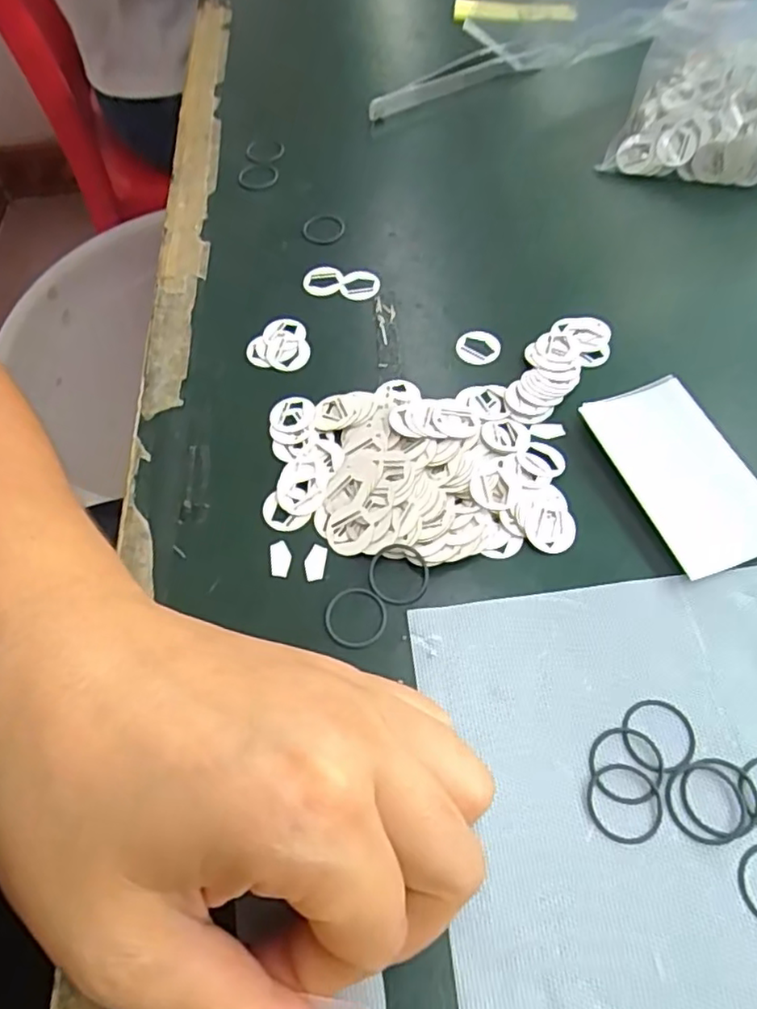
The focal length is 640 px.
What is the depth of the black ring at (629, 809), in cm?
18.1
